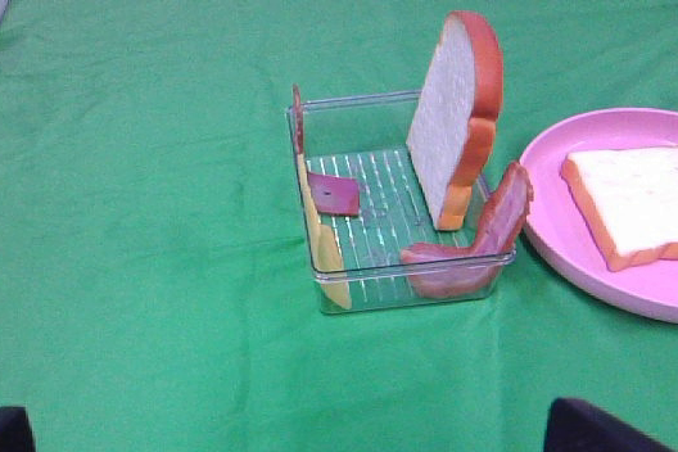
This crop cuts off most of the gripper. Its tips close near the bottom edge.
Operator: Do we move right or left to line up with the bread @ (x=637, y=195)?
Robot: right
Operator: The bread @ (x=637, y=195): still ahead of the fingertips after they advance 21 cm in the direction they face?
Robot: yep
